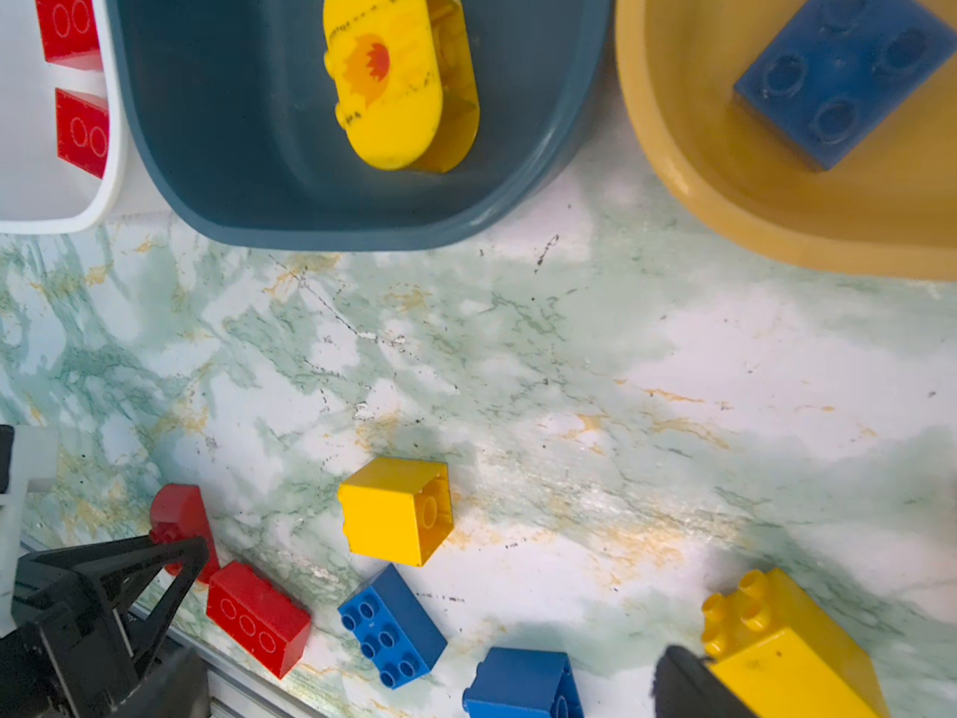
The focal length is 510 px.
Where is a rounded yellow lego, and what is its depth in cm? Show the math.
Location: (398, 54)
Edge pixels: (326, 70), (468, 45)
Size in the image = sqrt((468 - 326)^2 + (70 - 45)^2) = 144 px
Physical size ≈ 4.9 cm
Distance = focal length * physical size / size in the image = 510 * 4.9 / 144 = 17.4 cm
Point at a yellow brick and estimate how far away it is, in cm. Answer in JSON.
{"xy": [793, 665], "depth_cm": 15.4}
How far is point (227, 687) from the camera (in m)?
0.38
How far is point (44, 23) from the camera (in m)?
0.25
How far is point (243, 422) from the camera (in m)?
0.29
